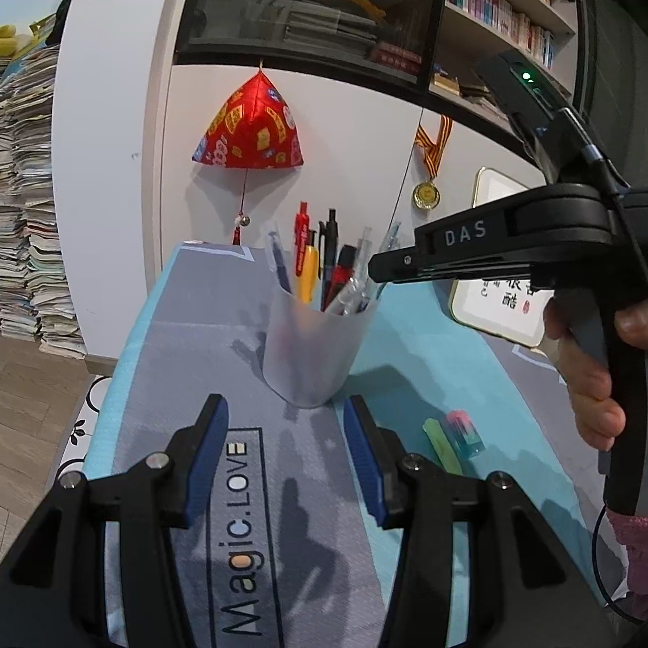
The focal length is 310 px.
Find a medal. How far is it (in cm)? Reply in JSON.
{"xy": [425, 194], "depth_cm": 60.0}
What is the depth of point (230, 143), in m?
0.429
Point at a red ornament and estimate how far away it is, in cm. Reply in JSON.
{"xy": [253, 131], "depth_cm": 38.8}
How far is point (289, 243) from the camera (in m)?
0.682
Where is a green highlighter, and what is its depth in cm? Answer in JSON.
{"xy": [433, 428], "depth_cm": 23.2}
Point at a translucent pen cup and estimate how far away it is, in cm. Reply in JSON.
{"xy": [311, 347], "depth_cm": 20.4}
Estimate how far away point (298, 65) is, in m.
0.437
